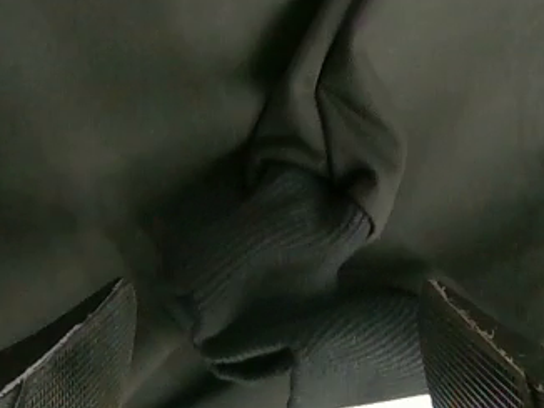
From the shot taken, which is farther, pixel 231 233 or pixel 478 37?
pixel 478 37

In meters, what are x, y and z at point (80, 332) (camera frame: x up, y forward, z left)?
(-0.022, 0.113, 0.033)

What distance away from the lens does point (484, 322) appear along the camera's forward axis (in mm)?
117

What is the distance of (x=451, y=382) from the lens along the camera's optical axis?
0.396 ft

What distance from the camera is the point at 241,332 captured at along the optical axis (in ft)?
0.50

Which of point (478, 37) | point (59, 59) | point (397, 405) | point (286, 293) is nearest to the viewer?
point (59, 59)

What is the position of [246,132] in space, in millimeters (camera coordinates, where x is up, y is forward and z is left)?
(18, 166, 6)

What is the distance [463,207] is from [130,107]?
0.388 ft

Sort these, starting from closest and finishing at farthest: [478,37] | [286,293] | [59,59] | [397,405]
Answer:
[59,59]
[286,293]
[478,37]
[397,405]

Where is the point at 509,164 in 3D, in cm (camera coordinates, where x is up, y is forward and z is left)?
(1.3, 21.8, -8.0)

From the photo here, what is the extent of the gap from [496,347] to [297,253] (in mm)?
59

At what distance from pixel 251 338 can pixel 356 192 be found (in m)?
0.04

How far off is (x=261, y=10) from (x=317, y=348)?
80mm

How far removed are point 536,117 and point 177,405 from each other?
0.15m

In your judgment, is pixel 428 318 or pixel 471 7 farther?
pixel 471 7

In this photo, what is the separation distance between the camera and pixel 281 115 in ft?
0.53

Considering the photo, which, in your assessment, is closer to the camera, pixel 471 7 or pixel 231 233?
pixel 231 233

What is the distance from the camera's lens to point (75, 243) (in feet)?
0.50

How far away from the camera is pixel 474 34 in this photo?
0.19 meters

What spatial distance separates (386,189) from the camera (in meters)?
0.16

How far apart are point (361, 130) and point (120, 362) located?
0.255 ft

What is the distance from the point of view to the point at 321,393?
16.0cm

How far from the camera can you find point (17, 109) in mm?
131
